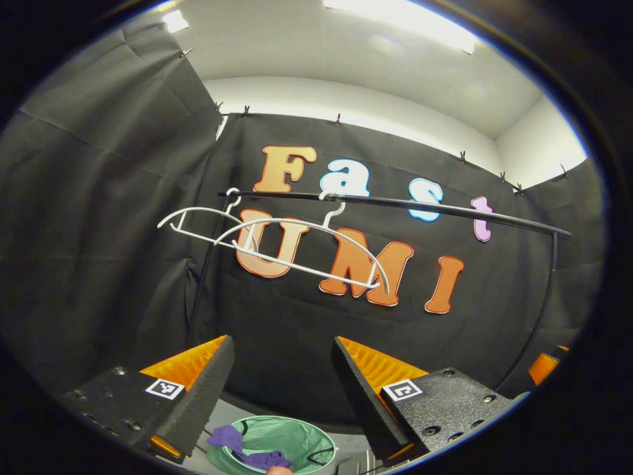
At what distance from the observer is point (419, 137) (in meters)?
0.950

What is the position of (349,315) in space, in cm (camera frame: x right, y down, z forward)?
(13.9, 34.6, 77.4)

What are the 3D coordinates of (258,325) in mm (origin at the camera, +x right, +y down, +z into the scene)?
(-238, 429, 803)

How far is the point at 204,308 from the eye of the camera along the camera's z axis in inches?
33.56

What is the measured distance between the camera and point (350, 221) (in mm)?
822

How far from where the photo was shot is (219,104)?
0.876 metres

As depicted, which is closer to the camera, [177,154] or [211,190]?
[177,154]

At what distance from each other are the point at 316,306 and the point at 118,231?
803mm

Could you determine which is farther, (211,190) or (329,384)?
(211,190)

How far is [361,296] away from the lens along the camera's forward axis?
77.6cm

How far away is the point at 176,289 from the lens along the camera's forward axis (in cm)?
78.0

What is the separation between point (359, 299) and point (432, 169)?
74.1 centimetres

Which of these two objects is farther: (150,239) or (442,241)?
(442,241)

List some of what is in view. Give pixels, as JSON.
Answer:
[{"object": "green hamper", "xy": [301, 435]}, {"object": "black rail", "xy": [432, 208]}]

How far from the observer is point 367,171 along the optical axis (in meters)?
0.854

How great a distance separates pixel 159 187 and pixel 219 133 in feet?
1.799

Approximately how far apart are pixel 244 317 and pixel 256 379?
37.9cm

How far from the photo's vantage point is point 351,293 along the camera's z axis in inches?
30.76
